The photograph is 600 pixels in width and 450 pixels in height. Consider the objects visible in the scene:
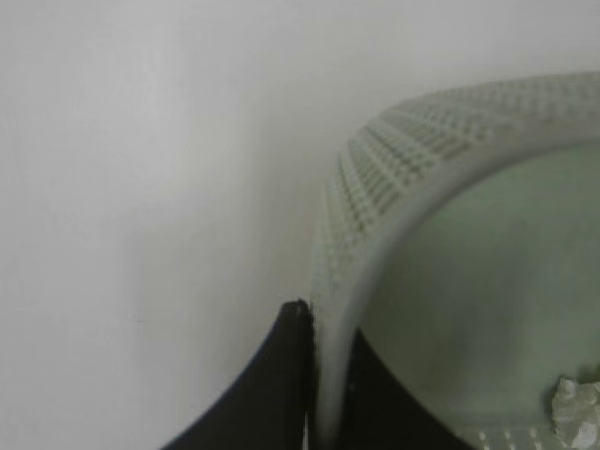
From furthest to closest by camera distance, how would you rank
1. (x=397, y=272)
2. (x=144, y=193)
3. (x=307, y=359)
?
1. (x=144, y=193)
2. (x=397, y=272)
3. (x=307, y=359)

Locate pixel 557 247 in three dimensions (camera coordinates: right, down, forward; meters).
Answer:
(0.088, 0.008, 0.170)

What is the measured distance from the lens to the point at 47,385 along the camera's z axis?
0.690 feet

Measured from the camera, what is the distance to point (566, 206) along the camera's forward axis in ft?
0.53

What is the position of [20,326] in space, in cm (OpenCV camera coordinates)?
(-11.2, 4.1, 20.2)

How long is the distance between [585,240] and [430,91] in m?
0.08

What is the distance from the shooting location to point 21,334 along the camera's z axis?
203mm

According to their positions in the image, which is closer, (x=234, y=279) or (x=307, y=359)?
(x=307, y=359)

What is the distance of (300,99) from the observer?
19.6 cm

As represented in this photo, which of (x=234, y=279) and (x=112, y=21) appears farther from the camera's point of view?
(x=234, y=279)

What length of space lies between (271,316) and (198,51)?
11.5 cm

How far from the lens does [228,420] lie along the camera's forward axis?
0.07 meters

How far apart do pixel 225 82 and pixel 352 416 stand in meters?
0.15

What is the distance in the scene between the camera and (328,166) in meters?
0.21

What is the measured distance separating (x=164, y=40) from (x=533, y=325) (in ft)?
0.56

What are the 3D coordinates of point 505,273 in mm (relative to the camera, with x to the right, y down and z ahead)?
(71, 17, 172)

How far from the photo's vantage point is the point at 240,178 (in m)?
0.20

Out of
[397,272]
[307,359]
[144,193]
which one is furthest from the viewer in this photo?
[144,193]

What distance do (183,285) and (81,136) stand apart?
71 millimetres

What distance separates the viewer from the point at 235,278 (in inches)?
8.37

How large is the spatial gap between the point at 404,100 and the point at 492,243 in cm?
7.2

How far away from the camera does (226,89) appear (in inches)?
7.50
